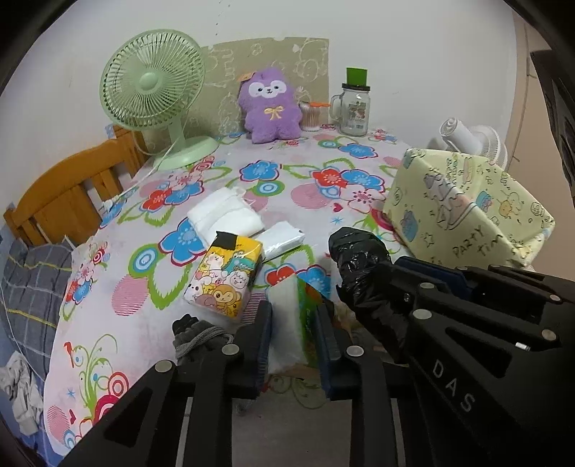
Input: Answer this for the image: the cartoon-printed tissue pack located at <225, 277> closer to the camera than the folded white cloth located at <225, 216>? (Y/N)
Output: Y
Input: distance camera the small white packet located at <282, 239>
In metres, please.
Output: 0.223 metres
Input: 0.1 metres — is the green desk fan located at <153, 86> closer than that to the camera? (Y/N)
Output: N
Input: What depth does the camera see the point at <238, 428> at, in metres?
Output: 0.118 metres
